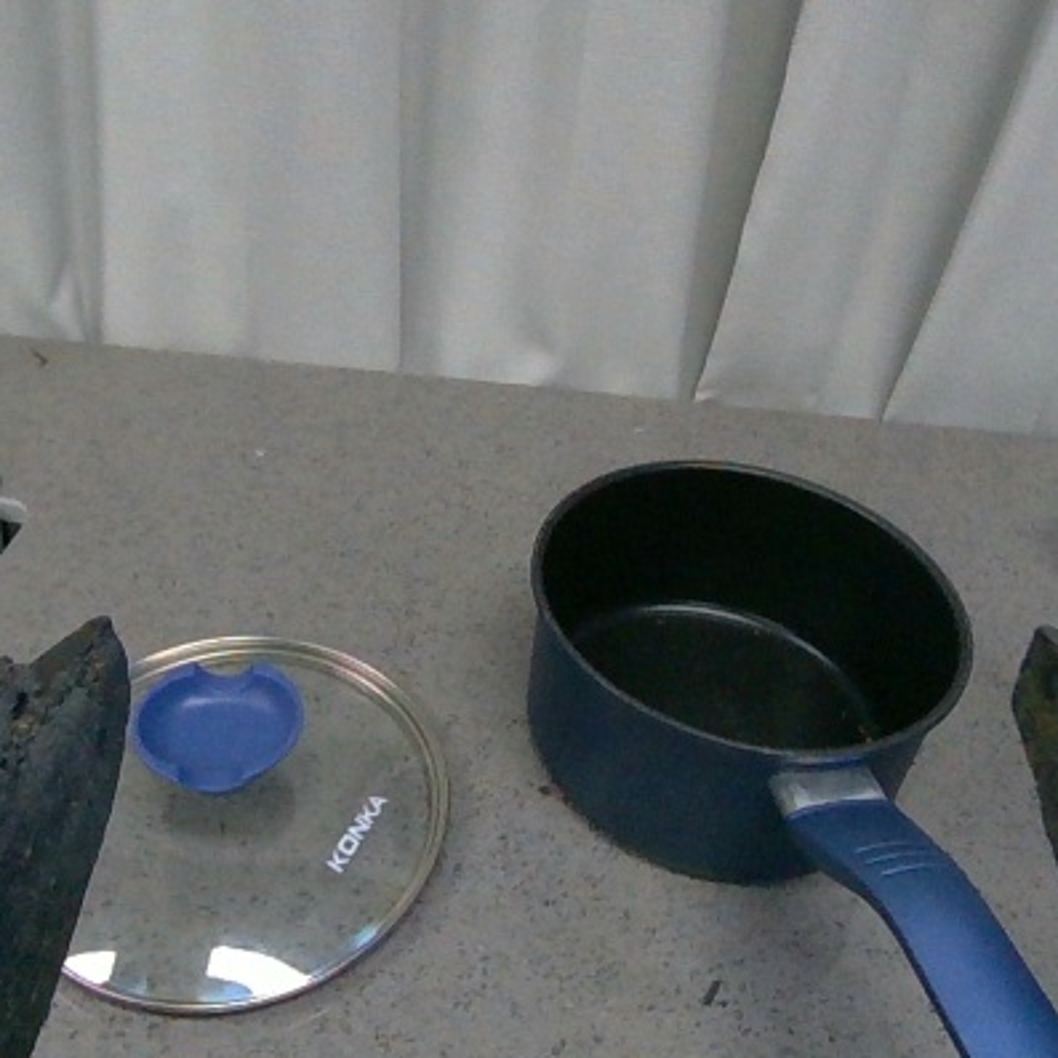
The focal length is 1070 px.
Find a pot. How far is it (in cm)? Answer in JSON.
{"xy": [752, 648], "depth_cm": 50.5}
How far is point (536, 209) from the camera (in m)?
0.650
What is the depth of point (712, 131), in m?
0.612
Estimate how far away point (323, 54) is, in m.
0.599
